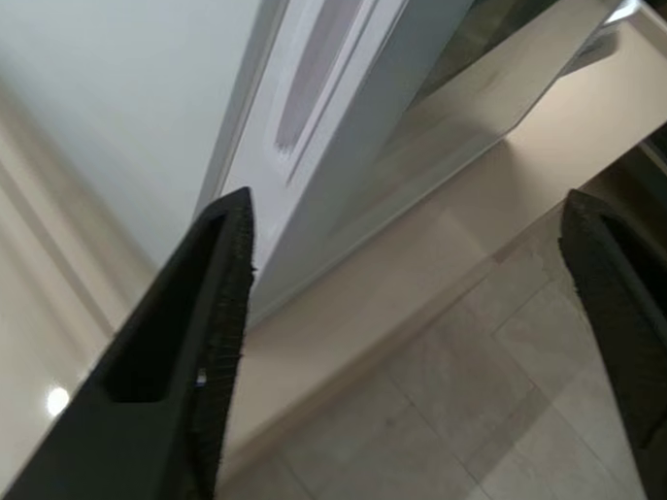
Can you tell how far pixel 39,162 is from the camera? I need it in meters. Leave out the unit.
0.417

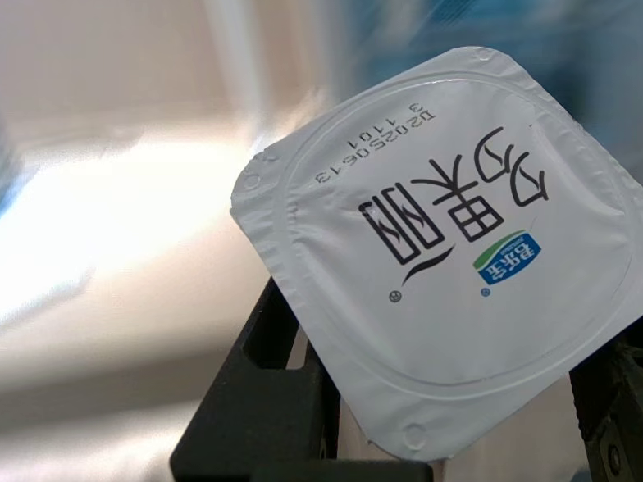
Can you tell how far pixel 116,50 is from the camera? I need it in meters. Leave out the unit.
1.068

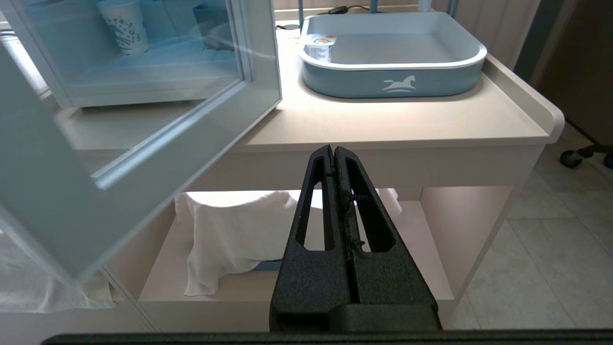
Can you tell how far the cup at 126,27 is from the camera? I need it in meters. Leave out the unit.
0.583

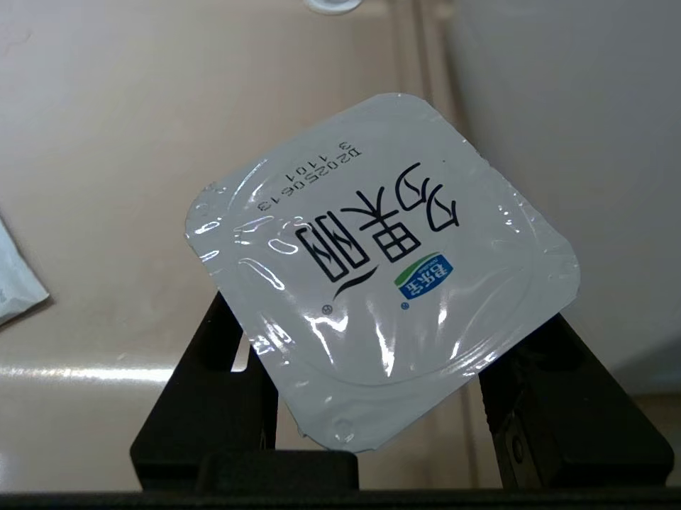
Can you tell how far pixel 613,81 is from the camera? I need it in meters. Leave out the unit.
0.193

